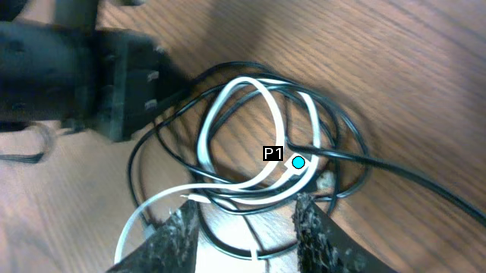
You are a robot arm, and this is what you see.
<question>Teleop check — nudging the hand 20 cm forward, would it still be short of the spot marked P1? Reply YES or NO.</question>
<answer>NO.</answer>
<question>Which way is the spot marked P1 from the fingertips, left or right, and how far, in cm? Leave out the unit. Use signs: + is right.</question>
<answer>4.6</answer>
